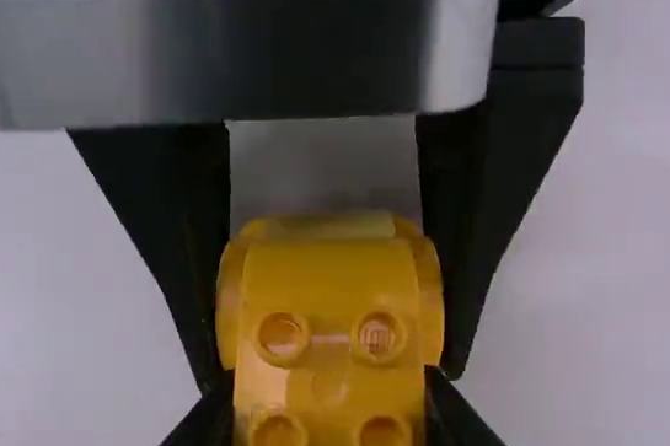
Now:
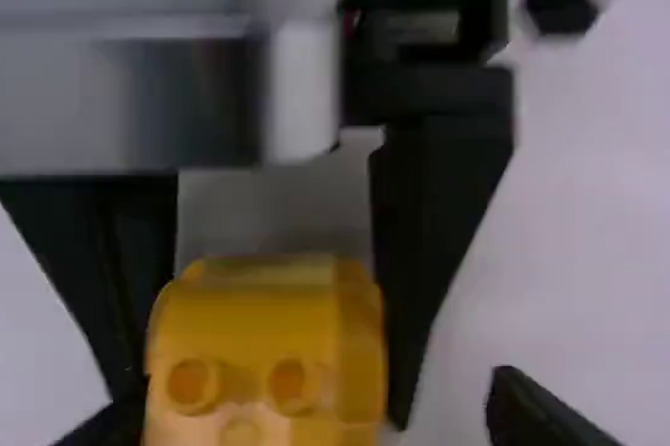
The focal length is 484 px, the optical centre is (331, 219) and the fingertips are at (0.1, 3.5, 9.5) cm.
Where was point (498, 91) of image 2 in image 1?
[571, 44]
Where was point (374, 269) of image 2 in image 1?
[422, 227]
